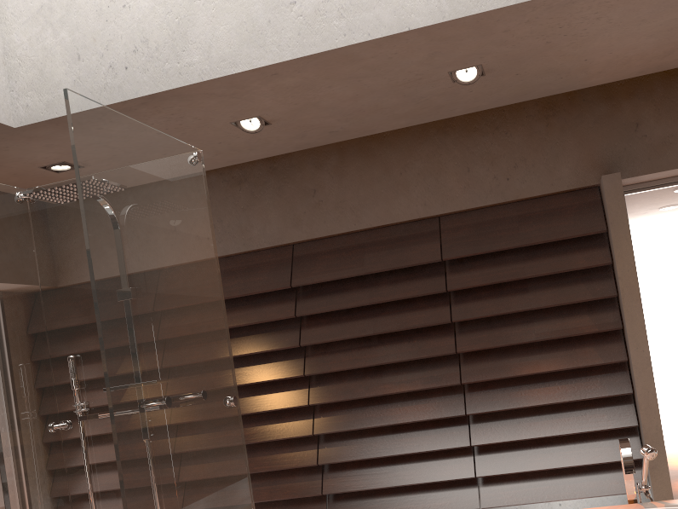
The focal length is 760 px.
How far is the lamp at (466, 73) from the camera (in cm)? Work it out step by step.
Opposite edges: (451, 79), (483, 72)
Physical span ≈ 16.0 cm
Apparent span = √((483 - 451)² + (79 - 72)²) = 33 px
Depth = focal length × physical span / apparent span = 760 × 16.0 / 33 = 368.5 cm
